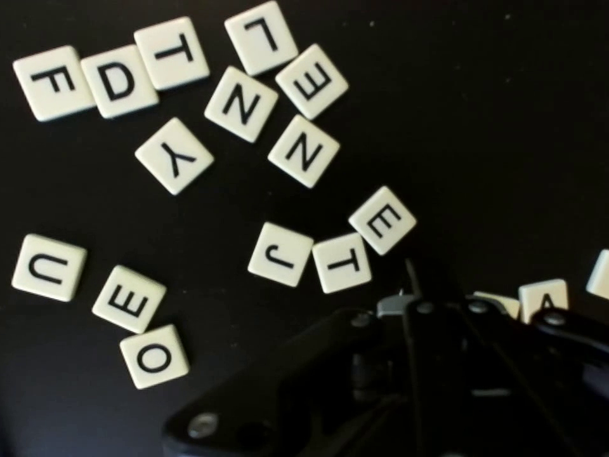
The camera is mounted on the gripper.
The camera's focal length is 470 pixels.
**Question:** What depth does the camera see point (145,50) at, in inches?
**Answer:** Around 6.1 inches.

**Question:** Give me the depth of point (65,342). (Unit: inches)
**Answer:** Somewhere near 6.6 inches.

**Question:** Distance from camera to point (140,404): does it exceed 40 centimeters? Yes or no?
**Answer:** No

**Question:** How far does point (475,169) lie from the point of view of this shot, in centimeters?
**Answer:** That's 16.9 centimeters.

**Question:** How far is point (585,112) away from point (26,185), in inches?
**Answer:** About 7.8 inches.

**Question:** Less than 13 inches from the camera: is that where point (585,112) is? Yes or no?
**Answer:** Yes

